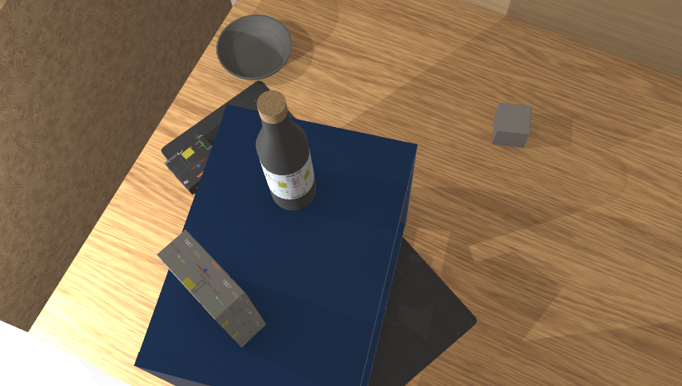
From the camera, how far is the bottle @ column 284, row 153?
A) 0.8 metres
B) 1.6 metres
A)
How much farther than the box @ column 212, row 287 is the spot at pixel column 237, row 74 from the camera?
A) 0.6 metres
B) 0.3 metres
A)
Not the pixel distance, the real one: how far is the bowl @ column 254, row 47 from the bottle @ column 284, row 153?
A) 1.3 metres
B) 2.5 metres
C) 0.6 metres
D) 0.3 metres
C)
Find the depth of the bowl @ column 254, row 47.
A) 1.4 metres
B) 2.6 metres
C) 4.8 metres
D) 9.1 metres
A)
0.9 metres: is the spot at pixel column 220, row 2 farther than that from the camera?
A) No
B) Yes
B)
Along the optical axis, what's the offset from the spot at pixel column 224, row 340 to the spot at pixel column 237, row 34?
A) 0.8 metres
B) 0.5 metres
B)
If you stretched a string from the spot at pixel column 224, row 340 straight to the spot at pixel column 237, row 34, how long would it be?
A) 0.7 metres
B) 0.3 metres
A)
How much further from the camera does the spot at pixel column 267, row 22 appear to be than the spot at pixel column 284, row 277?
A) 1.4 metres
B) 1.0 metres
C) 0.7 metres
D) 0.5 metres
D)
